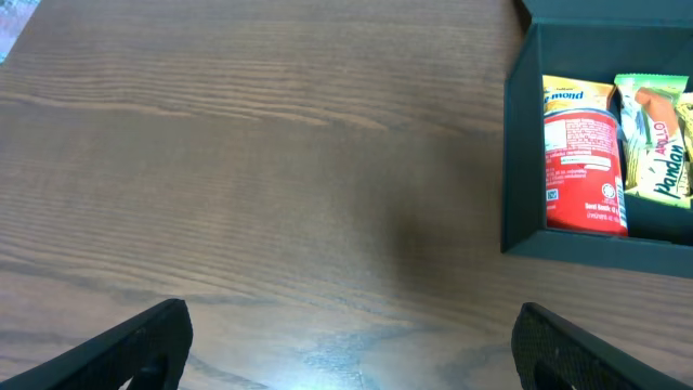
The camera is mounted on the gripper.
[INFO] axial distance tip to the red can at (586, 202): 5.7 in
[INFO] lateral gap from the fingertips to the red can: 6.5 in right
[INFO] pre-approach gripper alignment for the box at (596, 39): 8.2 in right, then 2.4 in up
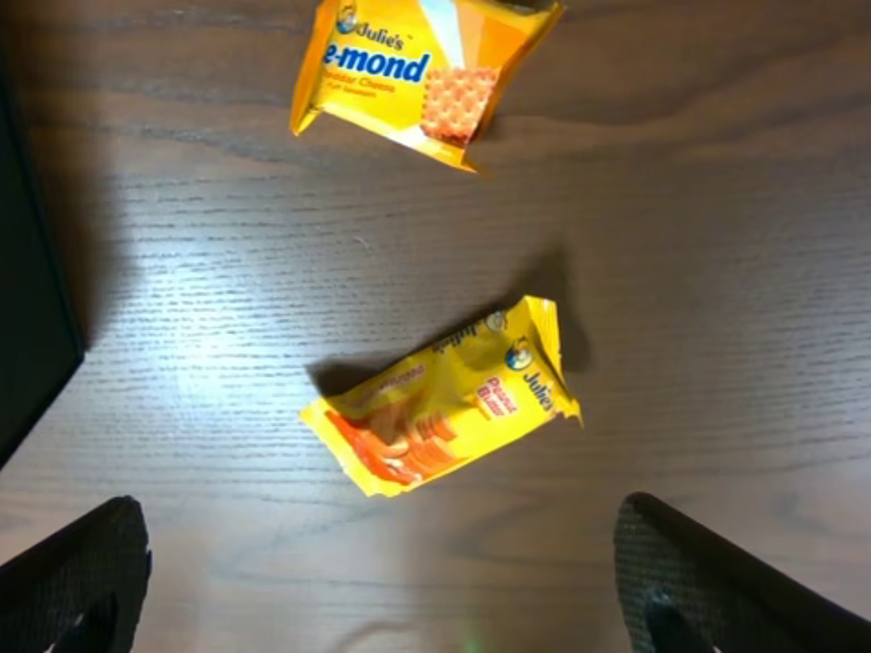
[INFO] axial distance tip to the yellow-and-red packet at (411, 60): 5.0 in
[INFO] lateral gap from the fingertips to the yellow snack packet at (472, 390): 1.6 in right
[INFO] pre-approach gripper alignment for the yellow-and-red packet at (411, 60): 0.4 in right, then 2.7 in up
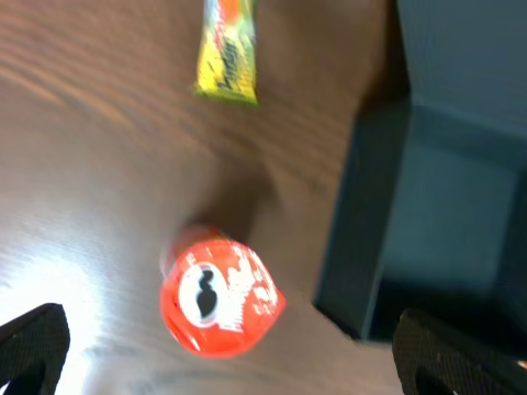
[INFO] axial distance tip to the yellow-and-red packet at (227, 53): 9.4 in
